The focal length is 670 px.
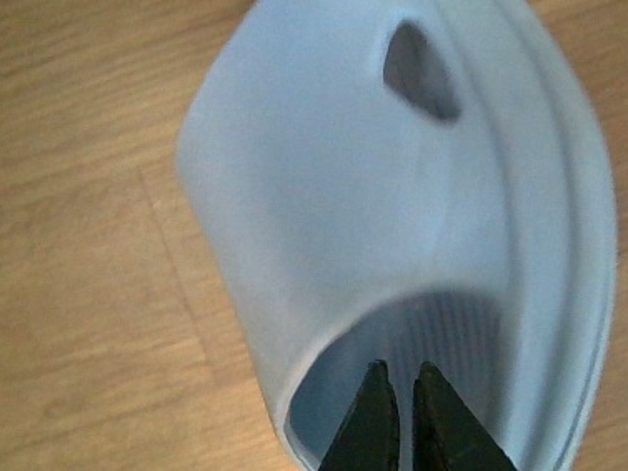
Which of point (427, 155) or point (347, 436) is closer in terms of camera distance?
point (347, 436)

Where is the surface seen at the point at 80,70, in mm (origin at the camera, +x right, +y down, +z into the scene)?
(-97, -69, 281)

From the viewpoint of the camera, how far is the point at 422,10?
4.66 inches

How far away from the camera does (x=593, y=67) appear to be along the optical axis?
0.281 meters

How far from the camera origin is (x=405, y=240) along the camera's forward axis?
10.6 cm

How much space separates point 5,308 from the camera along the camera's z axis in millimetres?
299

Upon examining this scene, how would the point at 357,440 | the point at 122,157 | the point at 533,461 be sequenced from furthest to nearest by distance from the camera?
the point at 122,157
the point at 533,461
the point at 357,440

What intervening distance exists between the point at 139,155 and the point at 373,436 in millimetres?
231

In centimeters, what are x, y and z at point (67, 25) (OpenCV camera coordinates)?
(-10.2, -8.7, 27.8)

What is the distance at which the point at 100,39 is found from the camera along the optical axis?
279mm

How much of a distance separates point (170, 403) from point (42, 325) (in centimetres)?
6.7

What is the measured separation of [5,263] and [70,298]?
0.102 ft

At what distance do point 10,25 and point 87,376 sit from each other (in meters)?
0.154

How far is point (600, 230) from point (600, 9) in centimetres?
21.5

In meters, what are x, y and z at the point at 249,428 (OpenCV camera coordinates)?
(-0.030, 0.089, 0.309)

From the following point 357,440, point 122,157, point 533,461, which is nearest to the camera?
point 357,440

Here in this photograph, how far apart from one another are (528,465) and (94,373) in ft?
0.802

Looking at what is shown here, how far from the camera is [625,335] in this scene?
0.304 metres

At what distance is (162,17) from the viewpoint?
27.7 cm

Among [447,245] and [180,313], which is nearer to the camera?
[447,245]

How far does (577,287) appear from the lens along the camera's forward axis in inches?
3.96

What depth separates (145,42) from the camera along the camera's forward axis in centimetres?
27.9
